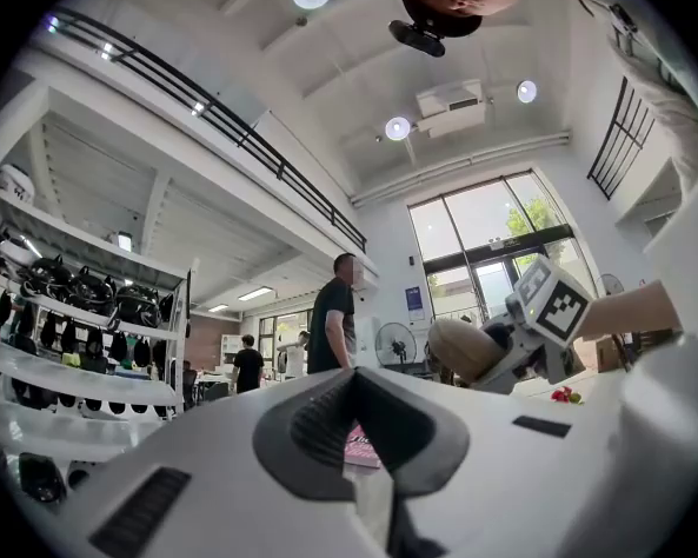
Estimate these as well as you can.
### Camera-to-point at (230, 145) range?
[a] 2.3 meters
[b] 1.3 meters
b

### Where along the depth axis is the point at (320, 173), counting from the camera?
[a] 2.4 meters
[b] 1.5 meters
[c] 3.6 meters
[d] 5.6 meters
c

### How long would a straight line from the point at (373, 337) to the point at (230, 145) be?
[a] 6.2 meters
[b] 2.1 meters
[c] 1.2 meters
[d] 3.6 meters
d

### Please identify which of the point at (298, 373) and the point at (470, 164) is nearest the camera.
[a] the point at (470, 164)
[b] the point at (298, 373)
b

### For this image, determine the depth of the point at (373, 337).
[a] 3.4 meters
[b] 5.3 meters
a

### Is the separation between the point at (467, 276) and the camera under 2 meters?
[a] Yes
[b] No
b

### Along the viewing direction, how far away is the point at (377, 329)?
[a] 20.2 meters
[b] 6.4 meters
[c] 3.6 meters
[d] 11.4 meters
c

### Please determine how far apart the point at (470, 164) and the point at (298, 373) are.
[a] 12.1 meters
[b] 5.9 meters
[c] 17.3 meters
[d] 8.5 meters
b

